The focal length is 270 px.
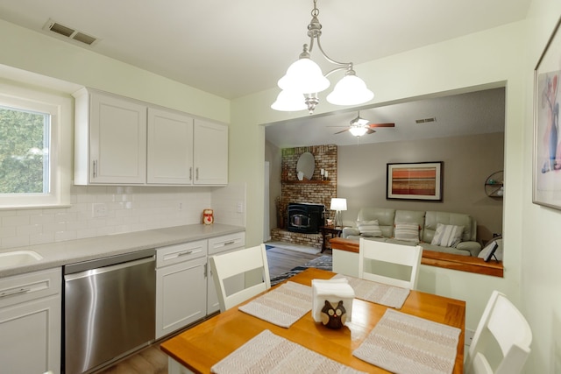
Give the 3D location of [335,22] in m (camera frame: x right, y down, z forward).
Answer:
(0.35, -1.05, 1.71)

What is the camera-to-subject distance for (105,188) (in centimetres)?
251

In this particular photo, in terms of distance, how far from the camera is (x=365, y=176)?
5.94 m

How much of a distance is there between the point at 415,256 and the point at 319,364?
43.9 inches

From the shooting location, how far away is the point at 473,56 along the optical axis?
181 centimetres

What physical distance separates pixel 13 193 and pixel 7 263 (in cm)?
54

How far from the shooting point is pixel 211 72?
2.50m

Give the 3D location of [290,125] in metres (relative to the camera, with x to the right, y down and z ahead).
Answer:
(0.22, -1.32, 5.78)

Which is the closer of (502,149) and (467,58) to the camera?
(467,58)

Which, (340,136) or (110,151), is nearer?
(110,151)

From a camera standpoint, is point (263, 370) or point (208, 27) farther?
point (208, 27)

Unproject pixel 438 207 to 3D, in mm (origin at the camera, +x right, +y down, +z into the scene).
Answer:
(3006, 383, 5102)

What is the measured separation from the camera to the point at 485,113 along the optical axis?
4.21 meters

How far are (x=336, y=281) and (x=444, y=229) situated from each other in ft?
13.2

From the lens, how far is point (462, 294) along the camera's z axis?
6.23ft

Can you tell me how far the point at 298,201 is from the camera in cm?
689

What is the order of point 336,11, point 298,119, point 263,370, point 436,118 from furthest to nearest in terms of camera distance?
point 436,118
point 298,119
point 336,11
point 263,370

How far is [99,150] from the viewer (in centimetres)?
220

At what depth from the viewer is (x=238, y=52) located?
2.13 meters

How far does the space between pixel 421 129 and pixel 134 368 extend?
5.29 m

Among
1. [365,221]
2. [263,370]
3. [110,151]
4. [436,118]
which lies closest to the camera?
[263,370]

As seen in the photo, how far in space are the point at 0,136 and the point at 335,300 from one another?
265 centimetres

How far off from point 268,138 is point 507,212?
216 inches
